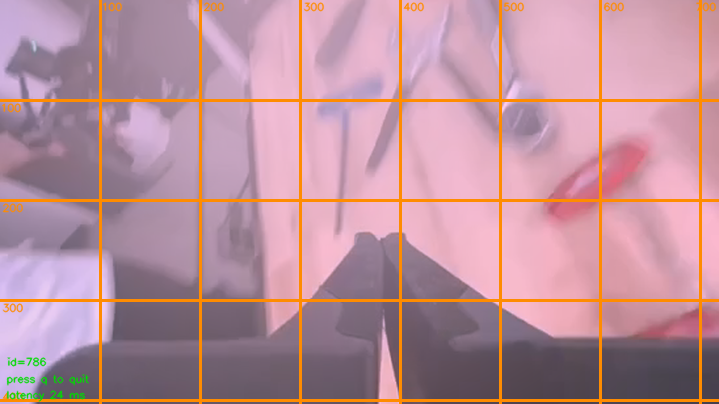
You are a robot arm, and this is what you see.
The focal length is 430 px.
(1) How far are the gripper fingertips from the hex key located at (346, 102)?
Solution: ~416 mm
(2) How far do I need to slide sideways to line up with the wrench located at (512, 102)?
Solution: 126 mm to the right
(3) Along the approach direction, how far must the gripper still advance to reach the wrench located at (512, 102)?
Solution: ~244 mm
